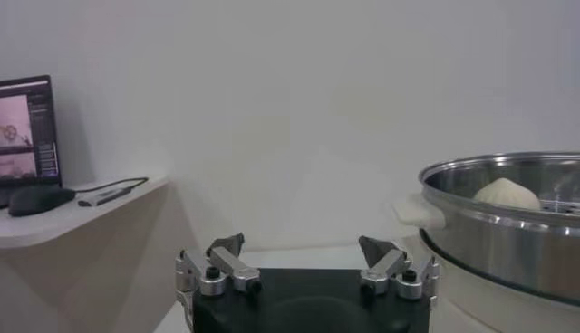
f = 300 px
Going by depth from the camera, is the surface at x=476, y=164 the nearer one relative to the surface at x=242, y=68? Reply YES or NO.

YES

Judge whether the surface at x=431, y=223 lies more than 20 cm away from the camera. Reply YES or NO.

YES

Depth to the surface at x=270, y=90, please. Report lengths in cm.

66.1 cm

Given 160 cm, is the surface at x=349, y=146 nearer the camera than that? Reply YES or NO.

YES

What's the camera's distance to the surface at x=249, y=157? Report lengths in cm.

69.2 cm

distance from camera to the surface at x=116, y=71? Report lengths in cm.

69.1 cm

